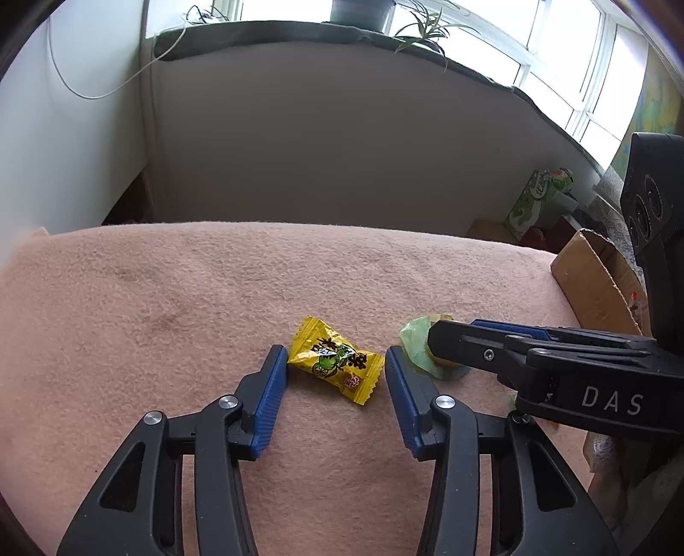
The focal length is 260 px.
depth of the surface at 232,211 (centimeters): 63
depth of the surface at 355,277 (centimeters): 16
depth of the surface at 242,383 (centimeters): 9
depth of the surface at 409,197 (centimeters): 68
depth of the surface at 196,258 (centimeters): 15
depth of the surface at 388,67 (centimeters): 40
